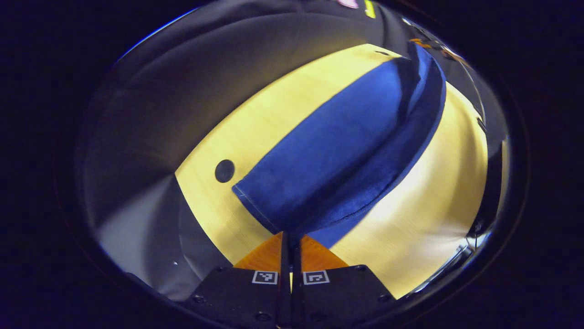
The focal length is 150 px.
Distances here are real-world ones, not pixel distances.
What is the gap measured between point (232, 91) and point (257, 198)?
10.14 inches

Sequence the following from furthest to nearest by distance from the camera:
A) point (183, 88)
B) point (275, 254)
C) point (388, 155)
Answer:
point (388, 155) → point (183, 88) → point (275, 254)

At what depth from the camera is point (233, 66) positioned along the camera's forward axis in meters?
0.19

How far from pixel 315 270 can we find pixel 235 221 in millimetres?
246

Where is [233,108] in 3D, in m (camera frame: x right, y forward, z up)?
(-0.141, 0.315, 0.164)

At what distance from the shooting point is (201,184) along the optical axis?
1.005ft

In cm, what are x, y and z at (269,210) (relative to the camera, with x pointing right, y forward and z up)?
(-3.9, 25.6, -9.0)

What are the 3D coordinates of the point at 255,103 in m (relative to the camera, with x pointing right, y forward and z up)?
(-0.085, 0.316, 0.177)

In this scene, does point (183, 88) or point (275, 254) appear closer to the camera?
point (275, 254)

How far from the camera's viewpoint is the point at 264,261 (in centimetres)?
8.1

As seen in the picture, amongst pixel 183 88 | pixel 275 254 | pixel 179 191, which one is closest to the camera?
pixel 275 254

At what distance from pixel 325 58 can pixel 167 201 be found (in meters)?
0.65

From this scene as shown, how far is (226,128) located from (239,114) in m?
0.05

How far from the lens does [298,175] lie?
0.26 m

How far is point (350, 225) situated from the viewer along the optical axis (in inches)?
8.30

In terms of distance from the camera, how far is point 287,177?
0.852 feet

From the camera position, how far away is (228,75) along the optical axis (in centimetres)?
20.4

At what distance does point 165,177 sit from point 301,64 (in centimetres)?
51.0

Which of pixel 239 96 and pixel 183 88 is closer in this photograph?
pixel 183 88

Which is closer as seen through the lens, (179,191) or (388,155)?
(388,155)

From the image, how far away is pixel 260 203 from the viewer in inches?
10.32

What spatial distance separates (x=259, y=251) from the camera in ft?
0.31

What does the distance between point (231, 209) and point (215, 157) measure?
0.14m
